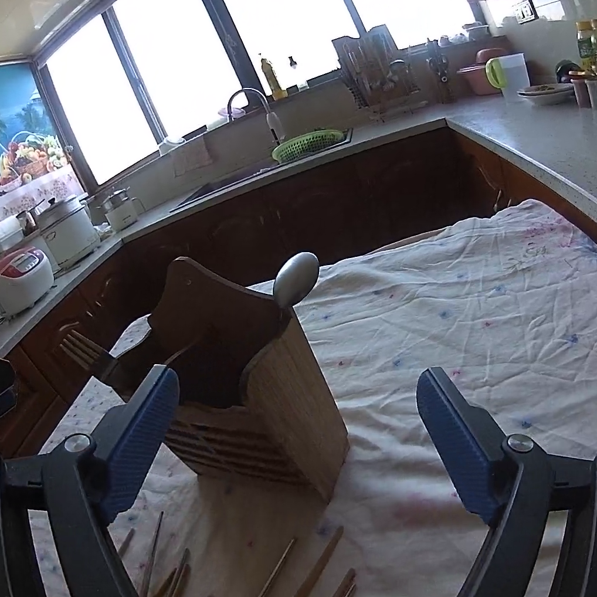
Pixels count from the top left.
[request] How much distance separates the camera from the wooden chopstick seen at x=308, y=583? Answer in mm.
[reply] 172 mm, roughly.
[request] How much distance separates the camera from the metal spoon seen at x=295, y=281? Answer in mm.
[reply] 212 mm, roughly.
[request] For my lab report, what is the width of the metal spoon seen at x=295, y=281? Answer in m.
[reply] Close to 0.022 m.
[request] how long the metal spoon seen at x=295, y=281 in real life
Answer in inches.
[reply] I make the metal spoon seen at x=295, y=281 about 1.4 in.
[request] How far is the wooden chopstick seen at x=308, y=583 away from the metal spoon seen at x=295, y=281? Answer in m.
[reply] My estimate is 0.204 m.
